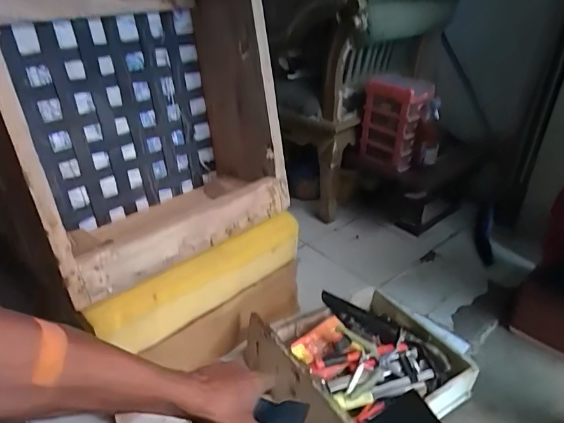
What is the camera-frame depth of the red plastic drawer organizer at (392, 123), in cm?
142.9
